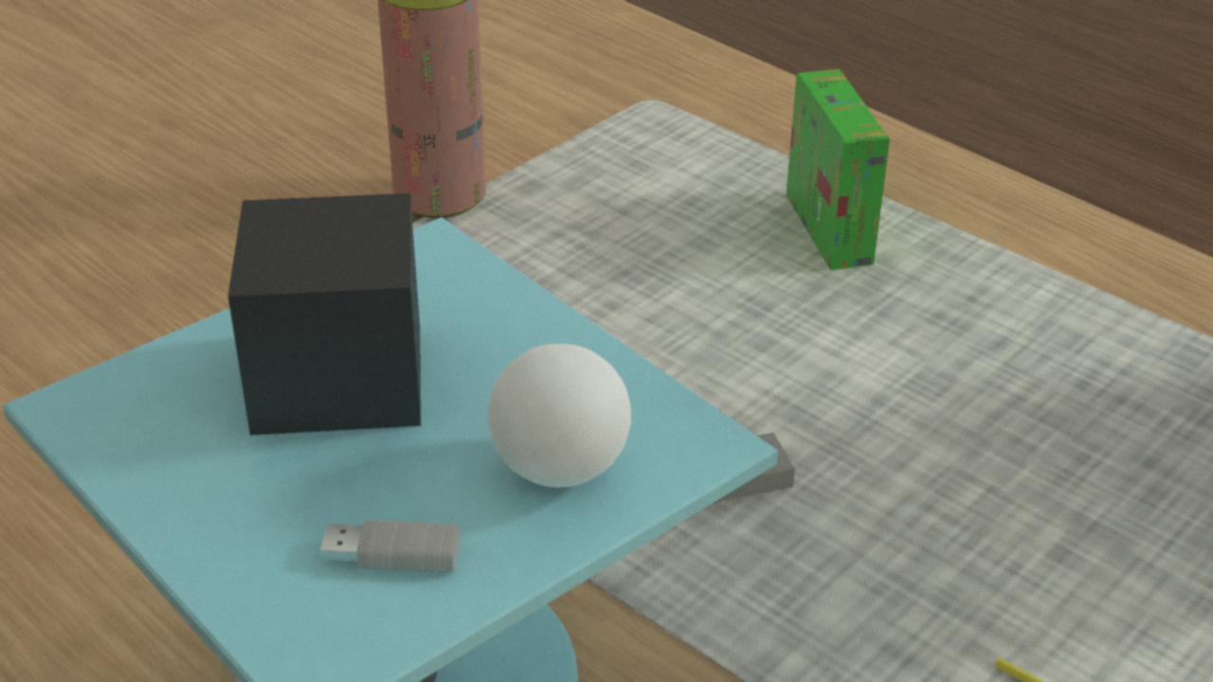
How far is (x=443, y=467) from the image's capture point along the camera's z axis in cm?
54.8

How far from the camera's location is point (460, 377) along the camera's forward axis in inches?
23.13

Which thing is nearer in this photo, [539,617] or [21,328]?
[539,617]

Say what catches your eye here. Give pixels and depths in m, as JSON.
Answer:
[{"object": "ball", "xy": [559, 415], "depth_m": 0.510}, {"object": "box", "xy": [837, 169], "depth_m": 0.848}]

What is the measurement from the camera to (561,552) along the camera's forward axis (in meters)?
0.52

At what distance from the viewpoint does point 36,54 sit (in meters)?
1.08

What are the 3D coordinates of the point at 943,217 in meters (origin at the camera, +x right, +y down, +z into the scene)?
(0.192, -0.070, 0.928)

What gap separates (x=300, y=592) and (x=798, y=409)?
1.124ft

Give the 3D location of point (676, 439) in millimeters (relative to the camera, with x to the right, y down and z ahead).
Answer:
(24, 34, 561)

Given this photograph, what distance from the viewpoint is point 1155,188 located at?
7.675 feet

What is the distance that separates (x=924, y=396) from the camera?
79.4 centimetres

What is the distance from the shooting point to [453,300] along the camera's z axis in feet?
2.05

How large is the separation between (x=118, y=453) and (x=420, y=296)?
13.2 centimetres

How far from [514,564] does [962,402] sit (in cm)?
34.7

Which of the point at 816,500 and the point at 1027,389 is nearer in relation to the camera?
the point at 816,500

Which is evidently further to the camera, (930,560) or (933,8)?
(933,8)

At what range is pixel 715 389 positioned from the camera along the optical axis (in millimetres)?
797

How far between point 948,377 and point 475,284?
0.28m
